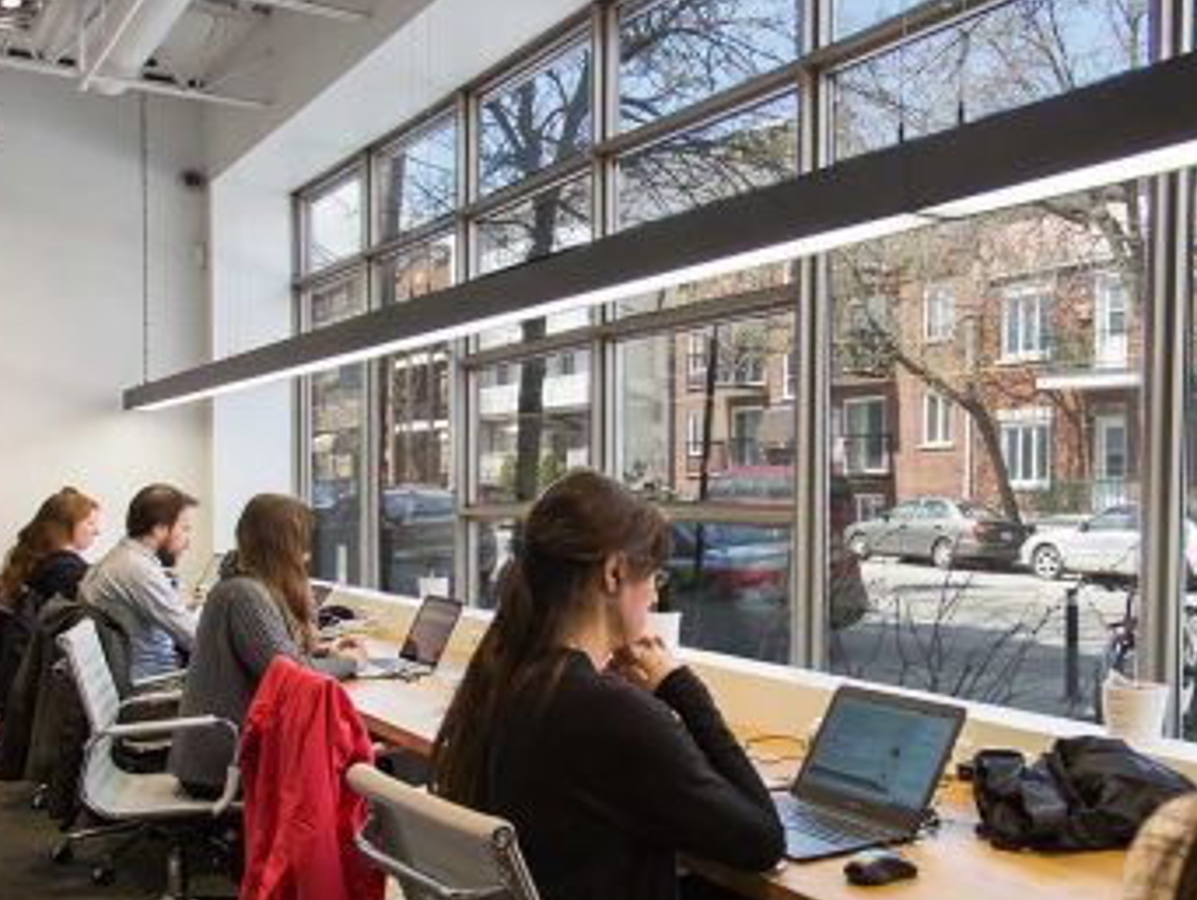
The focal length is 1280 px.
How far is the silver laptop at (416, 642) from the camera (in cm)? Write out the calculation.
Opposite edges: (365, 677), (452, 598)
Physical span ≈ 41.5 cm
Span in pixels = √((452 - 365)² + (677 - 598)²) = 118 px
Distance = focal length × physical span / span in pixels = 1280 × 41.5 / 118 = 450.2 cm
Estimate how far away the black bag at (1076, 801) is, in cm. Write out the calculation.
Opposite edges: (972, 797), (1193, 786)
Physical span ≈ 39.0 cm
Span in pixels = √((1193 - 972)² + (797 - 786)²) = 221 px
Distance = focal length × physical span / span in pixels = 1280 × 39.0 / 221 = 225.9 cm
